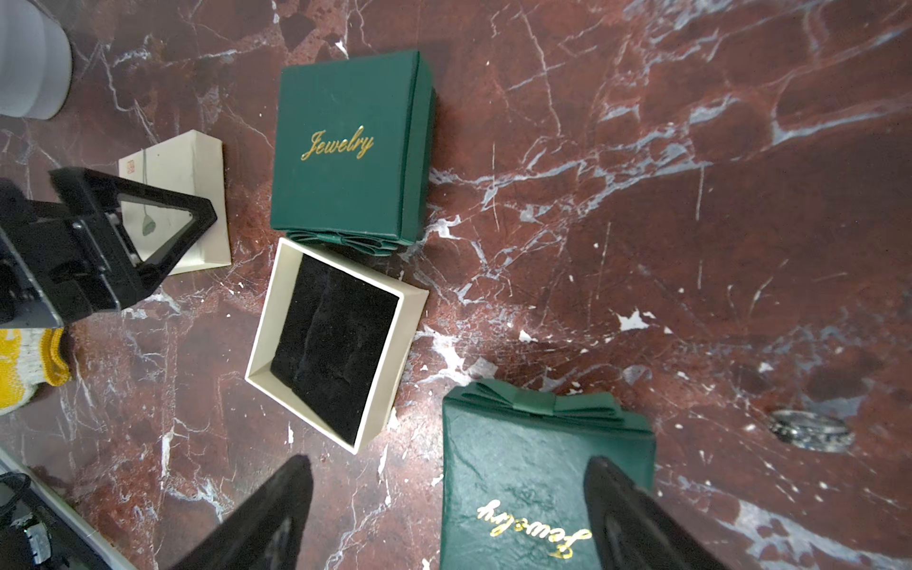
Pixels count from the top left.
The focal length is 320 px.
In the end effector frame, what up/down move lines me up with the cream lid at pixel (194,158), in meters? Reply in plain English. Answer: In the wrist camera image, the vertical offset of the cream lid at pixel (194,158) from the gripper's pointing line is 0.062 metres up.
Relative to the hand, does the cream lid at pixel (194,158) fall on the left or right? Reply in plain English. Answer: The lateral correction needed for the cream lid at pixel (194,158) is to the left.
Estimate the distance from the camera to the cream lid at pixel (194,158). I need it in meters. Reply in plain English. Answer: The estimated depth of the cream lid at pixel (194,158) from the camera is 0.225 metres.
